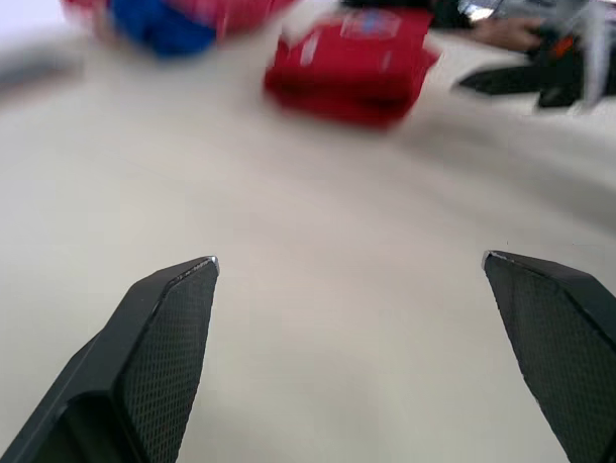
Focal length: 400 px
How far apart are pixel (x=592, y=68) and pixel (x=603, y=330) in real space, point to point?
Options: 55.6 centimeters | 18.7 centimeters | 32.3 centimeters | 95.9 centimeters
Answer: 32.3 centimeters
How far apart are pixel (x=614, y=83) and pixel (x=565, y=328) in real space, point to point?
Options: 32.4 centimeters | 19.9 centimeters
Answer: 32.4 centimeters
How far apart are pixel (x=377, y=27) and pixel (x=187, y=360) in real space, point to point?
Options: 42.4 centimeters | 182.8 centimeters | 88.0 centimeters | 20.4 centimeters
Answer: 42.4 centimeters
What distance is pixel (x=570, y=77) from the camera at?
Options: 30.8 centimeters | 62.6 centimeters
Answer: 30.8 centimeters
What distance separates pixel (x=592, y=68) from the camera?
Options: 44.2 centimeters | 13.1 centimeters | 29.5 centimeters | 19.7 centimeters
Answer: 29.5 centimeters
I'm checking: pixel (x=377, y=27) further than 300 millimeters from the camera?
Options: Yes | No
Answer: Yes
